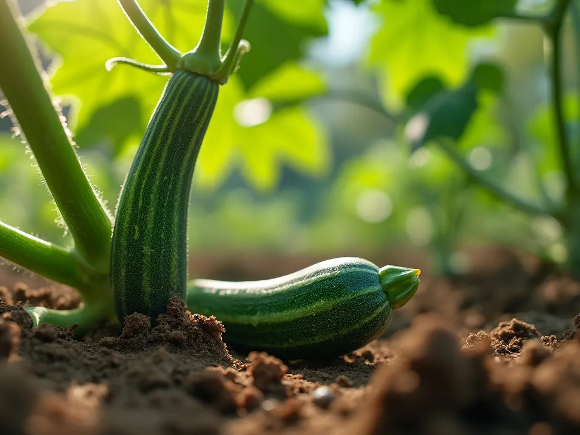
need width of the zucchini lying on soil
Report lengths in inches.
Answer: 2.4
need width of the striped zucchini at (x=161, y=200)
Report lengths in inches.
Answer: 1.7
From end to end, how long is the striped zucchini at (x=161, y=200)? Report lengths in inches.
Answer: 6.2
Say how far the zucchini lying on soil at (x=307, y=306) is from the striped zucchini at (x=161, y=200). Report lengths in inches.
Answer: 4.8
